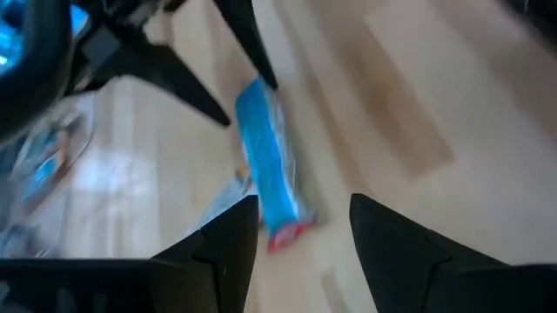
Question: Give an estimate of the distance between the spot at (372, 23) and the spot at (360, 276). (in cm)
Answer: ~15.4 cm

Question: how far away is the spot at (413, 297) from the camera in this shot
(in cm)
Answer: ~6.4 cm

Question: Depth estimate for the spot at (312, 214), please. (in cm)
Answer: ~15.9 cm

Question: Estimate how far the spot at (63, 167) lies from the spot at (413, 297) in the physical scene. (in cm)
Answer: ~50.3 cm

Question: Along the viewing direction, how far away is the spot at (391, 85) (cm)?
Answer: ~16.2 cm

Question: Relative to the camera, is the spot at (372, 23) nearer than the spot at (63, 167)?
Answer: yes

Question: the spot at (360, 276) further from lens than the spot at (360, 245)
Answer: yes

